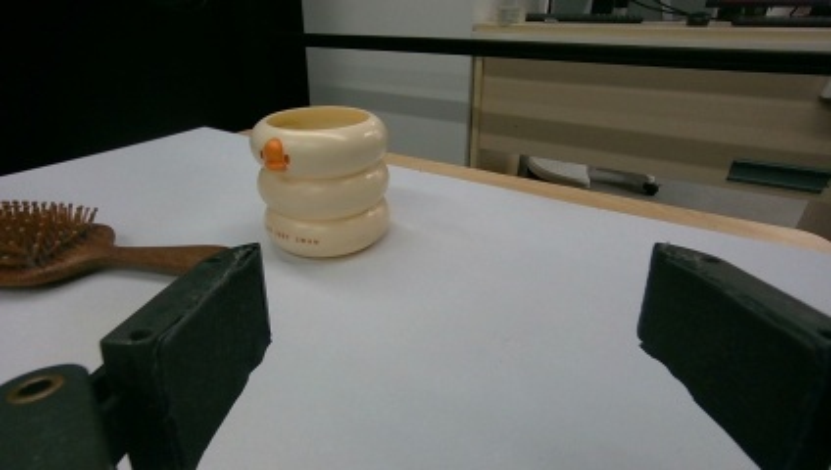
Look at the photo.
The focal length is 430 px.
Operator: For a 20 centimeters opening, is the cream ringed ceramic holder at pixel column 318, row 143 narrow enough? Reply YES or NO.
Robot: YES
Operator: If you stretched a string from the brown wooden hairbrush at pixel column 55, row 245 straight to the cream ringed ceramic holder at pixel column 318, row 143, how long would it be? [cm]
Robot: about 20.7 centimeters
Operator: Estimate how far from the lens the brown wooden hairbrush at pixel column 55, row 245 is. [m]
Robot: about 0.304 meters
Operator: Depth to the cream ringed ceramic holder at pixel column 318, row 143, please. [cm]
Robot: about 28.6 centimeters
